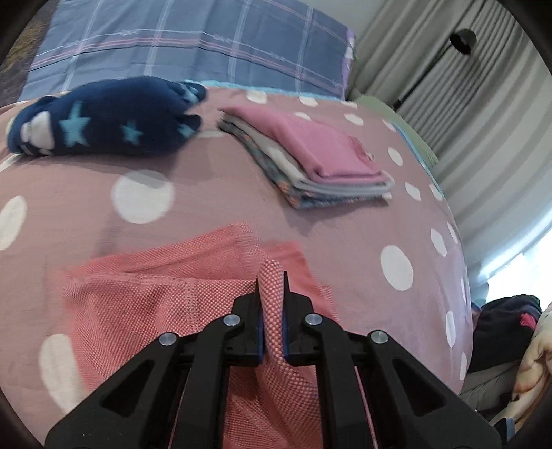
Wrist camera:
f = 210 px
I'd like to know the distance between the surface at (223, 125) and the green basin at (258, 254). The camera can't see the green basin from here.
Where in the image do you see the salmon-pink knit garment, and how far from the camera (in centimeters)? (155, 293), 12.4 centimetres
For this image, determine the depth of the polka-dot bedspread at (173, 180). 21.5 centimetres
